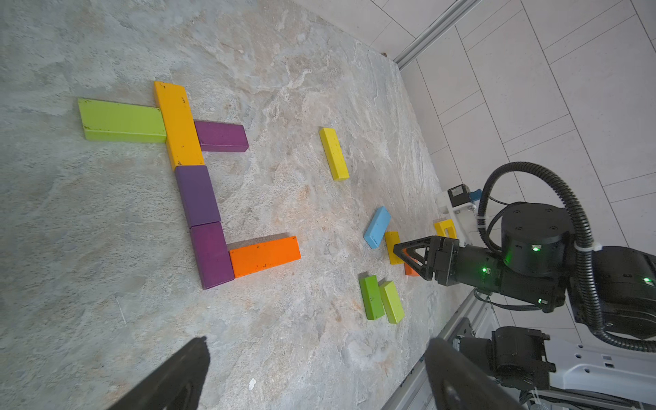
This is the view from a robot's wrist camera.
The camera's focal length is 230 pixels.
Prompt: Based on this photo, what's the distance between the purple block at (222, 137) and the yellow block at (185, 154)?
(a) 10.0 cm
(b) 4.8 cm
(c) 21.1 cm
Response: (b) 4.8 cm

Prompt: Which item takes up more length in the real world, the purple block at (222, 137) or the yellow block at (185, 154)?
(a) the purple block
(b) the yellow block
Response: (b) the yellow block

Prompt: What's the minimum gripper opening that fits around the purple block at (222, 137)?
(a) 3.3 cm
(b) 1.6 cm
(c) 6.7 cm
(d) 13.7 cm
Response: (a) 3.3 cm

